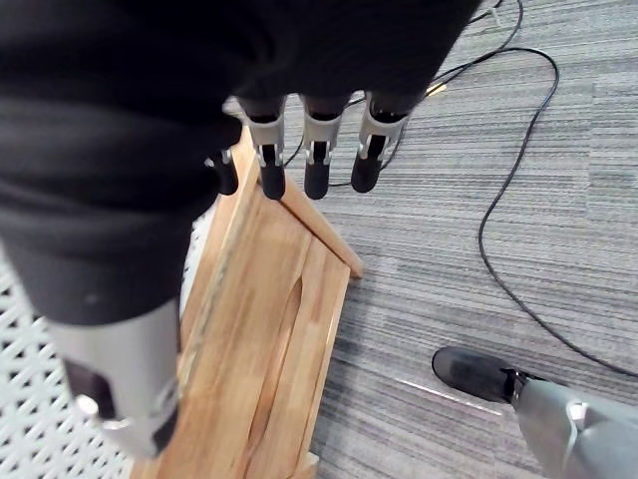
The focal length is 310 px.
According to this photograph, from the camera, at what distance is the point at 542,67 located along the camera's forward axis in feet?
2.20

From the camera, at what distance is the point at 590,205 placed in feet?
1.81

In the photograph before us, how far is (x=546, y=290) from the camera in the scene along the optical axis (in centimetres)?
53.8

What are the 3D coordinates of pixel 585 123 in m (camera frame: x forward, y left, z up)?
(0.600, -0.528, 0.259)

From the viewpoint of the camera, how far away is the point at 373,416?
0.59 m

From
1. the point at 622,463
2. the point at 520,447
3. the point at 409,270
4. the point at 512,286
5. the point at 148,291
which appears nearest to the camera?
the point at 148,291

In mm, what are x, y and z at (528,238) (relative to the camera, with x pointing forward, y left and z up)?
(575, -397, 36)

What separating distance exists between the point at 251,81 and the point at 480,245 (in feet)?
2.08

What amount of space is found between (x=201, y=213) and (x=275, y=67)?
0.03 metres

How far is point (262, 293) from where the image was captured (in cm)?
34.3

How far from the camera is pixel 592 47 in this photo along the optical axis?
0.64 m

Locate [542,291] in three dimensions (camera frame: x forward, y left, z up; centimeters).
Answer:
(54.0, -39.8, -5.9)

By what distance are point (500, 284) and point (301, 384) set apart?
39.8 cm

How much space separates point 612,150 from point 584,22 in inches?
13.12

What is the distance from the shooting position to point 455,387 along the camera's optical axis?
1.760ft

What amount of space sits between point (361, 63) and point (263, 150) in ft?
0.30

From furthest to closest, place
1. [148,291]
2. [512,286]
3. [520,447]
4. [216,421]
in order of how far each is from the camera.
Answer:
[512,286] > [520,447] > [216,421] > [148,291]

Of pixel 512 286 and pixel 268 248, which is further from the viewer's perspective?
pixel 512 286

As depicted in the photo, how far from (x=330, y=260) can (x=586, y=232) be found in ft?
1.48

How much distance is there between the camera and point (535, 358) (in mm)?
517

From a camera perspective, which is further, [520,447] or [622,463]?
[520,447]

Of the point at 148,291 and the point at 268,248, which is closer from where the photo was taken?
the point at 148,291

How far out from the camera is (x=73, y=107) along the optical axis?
0.04 meters
